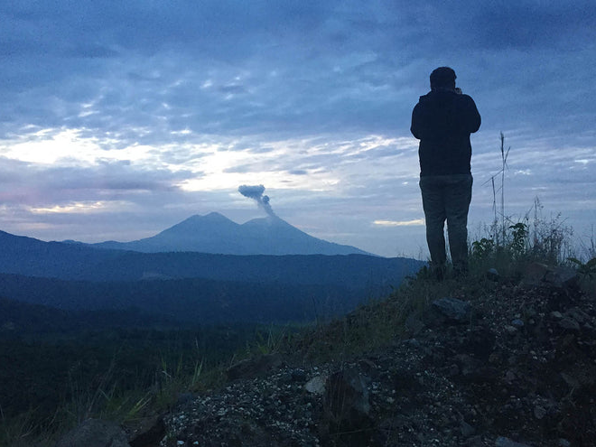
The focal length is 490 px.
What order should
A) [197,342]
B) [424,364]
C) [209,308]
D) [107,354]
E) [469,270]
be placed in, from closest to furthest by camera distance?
[424,364], [197,342], [469,270], [107,354], [209,308]

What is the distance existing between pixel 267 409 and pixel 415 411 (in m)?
1.07

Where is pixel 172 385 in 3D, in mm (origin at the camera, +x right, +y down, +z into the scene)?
(-1111, 1436, 4344)

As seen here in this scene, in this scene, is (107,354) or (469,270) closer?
(469,270)

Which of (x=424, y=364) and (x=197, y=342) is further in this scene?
(x=197, y=342)

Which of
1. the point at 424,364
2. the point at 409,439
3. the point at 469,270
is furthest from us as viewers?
the point at 469,270

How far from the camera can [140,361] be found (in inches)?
672

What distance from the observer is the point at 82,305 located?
5628cm

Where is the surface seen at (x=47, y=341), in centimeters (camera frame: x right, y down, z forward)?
(-1698, 802, 3291)

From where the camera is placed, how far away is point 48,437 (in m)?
3.66

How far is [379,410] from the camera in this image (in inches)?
140

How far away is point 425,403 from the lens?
3662 mm

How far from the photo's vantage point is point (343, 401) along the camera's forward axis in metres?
3.35

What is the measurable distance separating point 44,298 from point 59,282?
972 centimetres

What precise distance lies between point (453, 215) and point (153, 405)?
169 inches

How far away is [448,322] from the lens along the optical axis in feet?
15.3

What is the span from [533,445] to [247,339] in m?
3.50

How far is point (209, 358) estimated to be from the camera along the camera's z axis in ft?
17.3

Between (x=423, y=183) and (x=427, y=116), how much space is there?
87cm

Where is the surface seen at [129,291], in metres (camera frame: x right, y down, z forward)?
(-23.25, 9.36, 67.36)

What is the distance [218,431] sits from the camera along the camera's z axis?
10.3 feet

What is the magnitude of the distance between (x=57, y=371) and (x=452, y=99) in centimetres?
2205

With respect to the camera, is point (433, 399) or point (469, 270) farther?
point (469, 270)
